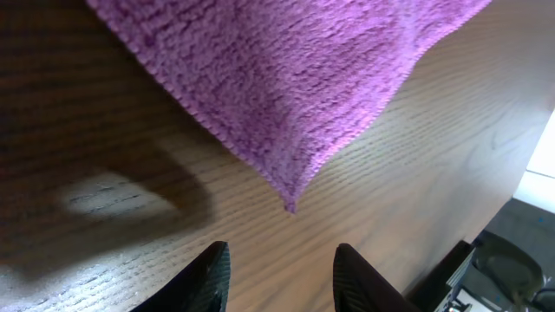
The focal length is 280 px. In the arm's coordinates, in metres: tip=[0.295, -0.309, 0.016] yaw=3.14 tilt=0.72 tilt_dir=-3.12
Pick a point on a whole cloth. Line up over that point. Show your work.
Whole cloth: at (284, 70)
Spot straight below the gripper: (235, 220)
Error right in the image ≈ 0.020 m
Error up in the image ≈ 0.057 m
Image right, in the arm's axes = (cos(yaw), sin(yaw)) = (cos(3.14), sin(3.14)) = (-1.000, 0.002)
Image up, in the arm's axes = (-sin(yaw), cos(yaw)) = (-0.002, -1.000)
Move = error right · image right + error up · image up = 0.020 · (-1.000, 0.002) + 0.057 · (-0.002, -1.000) = (-0.020, -0.057) m
Goal = tip + move = (0.295, -0.309) + (-0.020, -0.057) = (0.275, -0.366) m
Length of the move = √((-0.020)² + (-0.057)²) = 0.060 m
Already lined up (within 0.02 m)? 0.060 ≥ 0.02, so no
